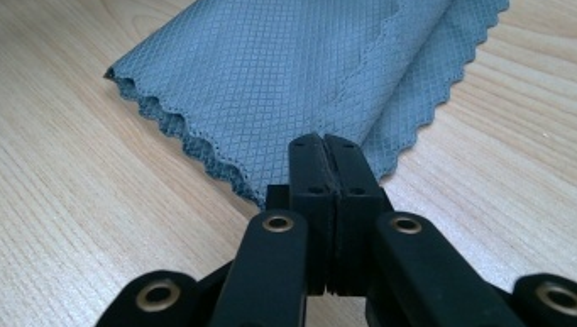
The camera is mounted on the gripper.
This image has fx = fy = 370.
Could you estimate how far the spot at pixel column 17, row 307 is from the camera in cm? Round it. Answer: 11
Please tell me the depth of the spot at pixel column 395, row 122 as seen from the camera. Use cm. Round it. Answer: 13
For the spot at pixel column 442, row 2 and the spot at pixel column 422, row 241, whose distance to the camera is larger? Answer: spot at pixel column 442, row 2
